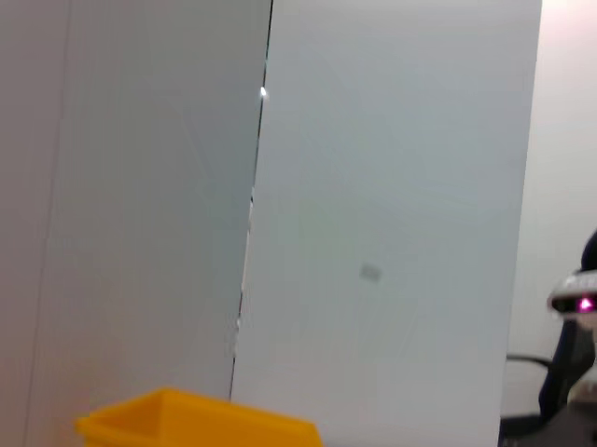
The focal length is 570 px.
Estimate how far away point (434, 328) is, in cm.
82.6
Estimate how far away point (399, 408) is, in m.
0.83
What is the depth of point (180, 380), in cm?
75.0
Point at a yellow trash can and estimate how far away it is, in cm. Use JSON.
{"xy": [201, 424], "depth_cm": 61.2}
